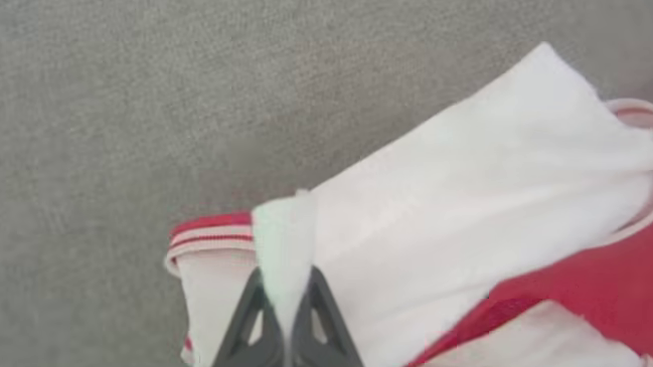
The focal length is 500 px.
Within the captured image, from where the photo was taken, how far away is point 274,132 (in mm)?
226

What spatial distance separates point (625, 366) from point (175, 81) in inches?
9.32

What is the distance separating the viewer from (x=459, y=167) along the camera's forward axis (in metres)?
0.175

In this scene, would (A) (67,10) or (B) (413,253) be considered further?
(A) (67,10)

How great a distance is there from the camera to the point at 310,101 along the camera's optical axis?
23.1 cm

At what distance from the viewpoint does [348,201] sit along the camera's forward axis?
0.555ft

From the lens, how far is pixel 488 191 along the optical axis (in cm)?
17.6

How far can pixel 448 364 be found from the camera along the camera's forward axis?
0.210 m

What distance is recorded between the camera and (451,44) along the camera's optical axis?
0.794ft

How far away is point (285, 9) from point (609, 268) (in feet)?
0.639

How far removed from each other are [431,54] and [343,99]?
0.048 metres

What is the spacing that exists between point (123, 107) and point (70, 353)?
11.2 centimetres

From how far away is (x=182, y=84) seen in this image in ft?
0.757

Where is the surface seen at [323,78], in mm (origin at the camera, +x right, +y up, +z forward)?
(-1, 48, 234)

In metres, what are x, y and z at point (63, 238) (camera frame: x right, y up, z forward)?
(-0.116, -0.025, 0.212)

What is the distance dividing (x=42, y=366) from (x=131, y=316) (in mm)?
43

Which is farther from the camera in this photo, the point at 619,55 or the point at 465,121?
the point at 619,55

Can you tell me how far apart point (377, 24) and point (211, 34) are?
0.080 metres

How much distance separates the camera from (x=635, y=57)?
24.7cm

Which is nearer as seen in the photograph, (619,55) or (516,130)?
(516,130)

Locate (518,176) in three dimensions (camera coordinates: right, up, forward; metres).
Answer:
(0.066, 0.002, 0.176)
